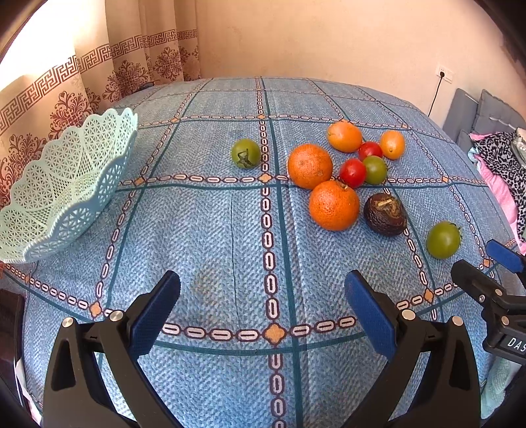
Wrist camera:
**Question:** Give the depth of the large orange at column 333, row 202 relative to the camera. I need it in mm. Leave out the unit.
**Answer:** 132

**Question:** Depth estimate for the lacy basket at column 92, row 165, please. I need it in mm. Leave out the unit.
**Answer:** 188

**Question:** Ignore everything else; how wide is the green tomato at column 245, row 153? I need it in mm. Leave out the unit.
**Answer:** 28

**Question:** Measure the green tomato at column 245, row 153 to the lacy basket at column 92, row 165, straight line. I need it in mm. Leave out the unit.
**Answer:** 206

